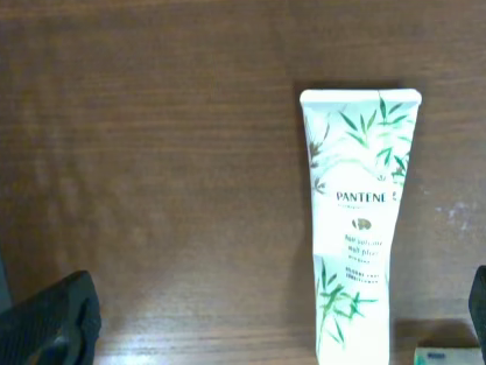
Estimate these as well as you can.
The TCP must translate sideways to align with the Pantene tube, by 46 mm right.
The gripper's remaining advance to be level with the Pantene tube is 154 mm.
